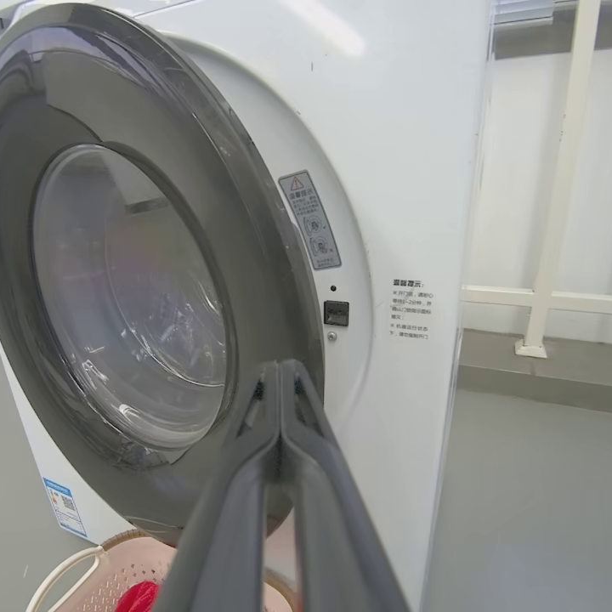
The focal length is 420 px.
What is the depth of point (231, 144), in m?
0.24
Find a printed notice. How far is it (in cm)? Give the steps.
Location: (412, 298)
Opposite edges: (409, 339), (414, 279)
Apparent size = √((414 − 409)² + (339 − 279)²) = 60 px
Physical size ≈ 4.6 cm
Depth = focal length × physical size / apparent size = 420 × 4.6 / 60 = 32.2 cm
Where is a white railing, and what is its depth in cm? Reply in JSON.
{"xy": [541, 298], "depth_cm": 97.5}
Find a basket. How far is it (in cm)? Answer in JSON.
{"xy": [133, 558], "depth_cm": 54.0}
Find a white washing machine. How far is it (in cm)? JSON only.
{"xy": [212, 179], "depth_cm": 24.8}
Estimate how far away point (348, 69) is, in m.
0.28
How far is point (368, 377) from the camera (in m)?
0.35
